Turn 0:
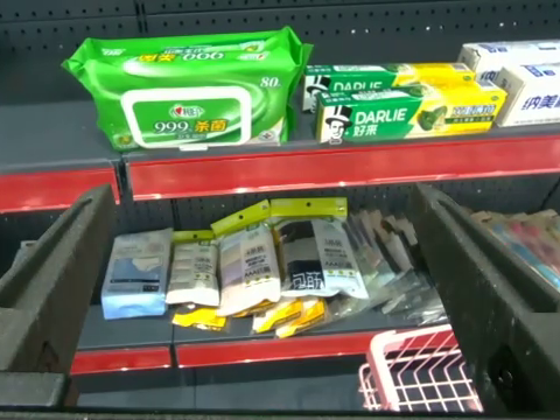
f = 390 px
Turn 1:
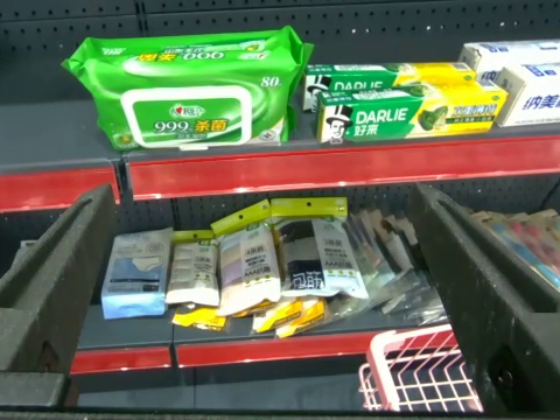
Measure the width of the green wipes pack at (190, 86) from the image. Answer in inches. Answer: about 4.1 inches
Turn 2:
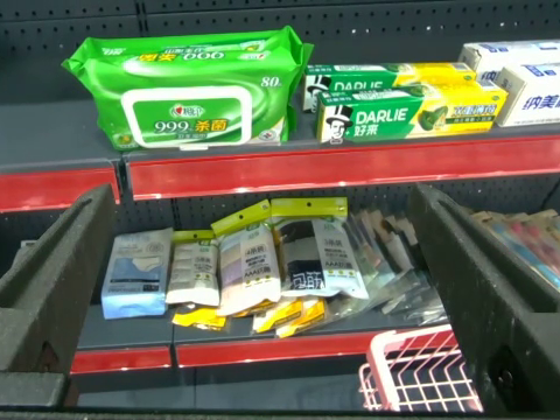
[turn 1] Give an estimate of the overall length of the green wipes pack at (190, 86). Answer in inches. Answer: about 7.1 inches
